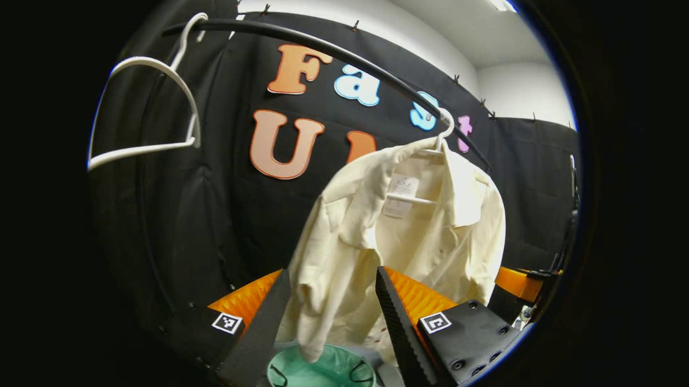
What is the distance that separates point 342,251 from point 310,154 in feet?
1.922

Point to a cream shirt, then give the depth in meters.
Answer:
(411, 236), 0.359 meters

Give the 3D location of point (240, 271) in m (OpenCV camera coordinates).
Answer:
(-0.564, 0.506, 0.968)

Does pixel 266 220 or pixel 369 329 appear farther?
pixel 266 220

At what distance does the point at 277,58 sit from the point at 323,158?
2.004 feet

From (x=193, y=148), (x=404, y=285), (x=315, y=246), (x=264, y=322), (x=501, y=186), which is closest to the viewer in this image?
(x=264, y=322)

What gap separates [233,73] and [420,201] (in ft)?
3.468

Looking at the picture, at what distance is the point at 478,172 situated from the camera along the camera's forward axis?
0.325 meters

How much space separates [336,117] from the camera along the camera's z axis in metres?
0.812

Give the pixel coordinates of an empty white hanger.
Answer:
(143, 107)

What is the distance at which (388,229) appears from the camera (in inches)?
14.38

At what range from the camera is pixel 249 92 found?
76.3 cm

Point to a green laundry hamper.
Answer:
(321, 380)

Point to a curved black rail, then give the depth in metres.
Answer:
(321, 43), 0.165 metres

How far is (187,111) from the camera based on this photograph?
0.695 metres

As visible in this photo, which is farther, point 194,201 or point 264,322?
point 194,201

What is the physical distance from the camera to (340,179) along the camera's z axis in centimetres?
34.3

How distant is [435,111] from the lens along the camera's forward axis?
1.000 ft

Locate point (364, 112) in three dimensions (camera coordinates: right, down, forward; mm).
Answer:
(93, -406, 842)

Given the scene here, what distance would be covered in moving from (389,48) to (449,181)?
1.006m

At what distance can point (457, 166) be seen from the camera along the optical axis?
31.3cm
